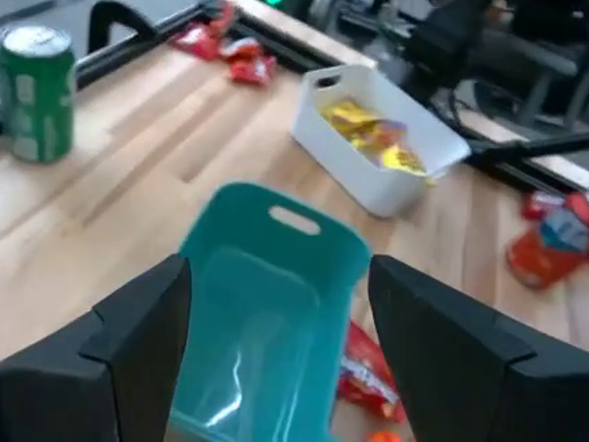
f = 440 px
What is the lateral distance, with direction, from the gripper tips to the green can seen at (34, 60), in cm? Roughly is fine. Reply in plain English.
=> Measured sideways from the fingers, the position of the green can seen at (34, 60) is 18 cm left.
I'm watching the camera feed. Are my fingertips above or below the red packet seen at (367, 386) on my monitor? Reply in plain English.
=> In the image, the fingertips are above the red packet seen at (367, 386).
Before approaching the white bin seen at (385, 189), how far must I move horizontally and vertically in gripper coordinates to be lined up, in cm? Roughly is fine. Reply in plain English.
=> The sideways and vertical offset from the gripper's axis to the white bin seen at (385, 189) is 15 cm right and 10 cm down.
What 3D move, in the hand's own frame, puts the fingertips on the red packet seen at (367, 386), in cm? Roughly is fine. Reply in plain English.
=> Using the gripper's own axes, the move from the fingertips to the red packet seen at (367, 386) is 9 cm right, 21 cm down and 19 cm forward.
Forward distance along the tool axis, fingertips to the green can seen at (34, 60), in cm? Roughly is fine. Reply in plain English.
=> Counting only the direction the gripper points, the green can seen at (34, 60) is ahead of the jaw tips by 28 cm.
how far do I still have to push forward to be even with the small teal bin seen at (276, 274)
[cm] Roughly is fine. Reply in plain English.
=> The along-axis distance from the fingertips to the small teal bin seen at (276, 274) works out to 28 cm.
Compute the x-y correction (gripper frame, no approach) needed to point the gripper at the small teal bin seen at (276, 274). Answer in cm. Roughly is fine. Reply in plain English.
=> To line the gripper up with the small teal bin seen at (276, 274) in its own frame, it should move 2 cm right and 16 cm down.
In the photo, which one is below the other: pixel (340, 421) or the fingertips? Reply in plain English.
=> In the photo, pixel (340, 421) is below the fingertips.
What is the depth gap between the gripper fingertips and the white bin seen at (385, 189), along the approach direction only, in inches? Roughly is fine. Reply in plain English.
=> The fingertips would come level with the white bin seen at (385, 189) after a forward move of 15 in.
